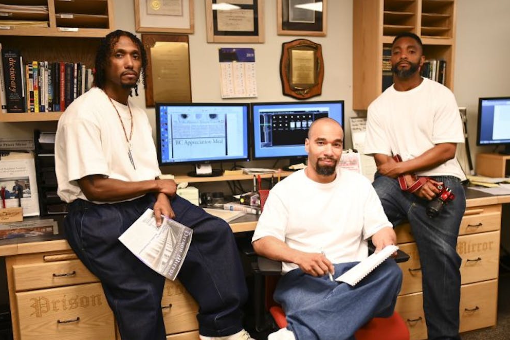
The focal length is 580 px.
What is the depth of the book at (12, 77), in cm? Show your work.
Endpoints: (10, 49), (15, 112)
True size ~ 28.5 cm
Size in the image = sqrt((15 - 10)**2 + (112 - 49)**2) = 63 px
Depth = focal length * true size / size in the image = 580 * 28.5 / 63 = 262.4 cm
